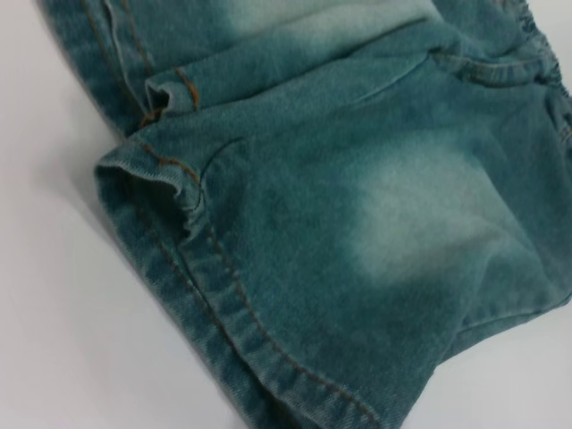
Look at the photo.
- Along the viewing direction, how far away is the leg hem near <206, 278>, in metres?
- Depth: 0.221 m.
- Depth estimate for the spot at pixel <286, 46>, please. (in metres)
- Roughly 0.288 m from the viewpoint.
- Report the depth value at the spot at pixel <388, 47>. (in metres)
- 0.327 m or so.
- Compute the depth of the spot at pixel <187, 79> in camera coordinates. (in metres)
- Roughly 0.224 m.
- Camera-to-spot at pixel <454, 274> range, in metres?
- Estimated at 0.316 m.
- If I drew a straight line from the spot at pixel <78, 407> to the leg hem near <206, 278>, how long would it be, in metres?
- About 0.067 m, straight-line.
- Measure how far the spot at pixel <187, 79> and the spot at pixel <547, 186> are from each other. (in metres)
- Roughly 0.340 m in a straight line.
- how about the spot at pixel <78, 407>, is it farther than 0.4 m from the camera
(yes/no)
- No.
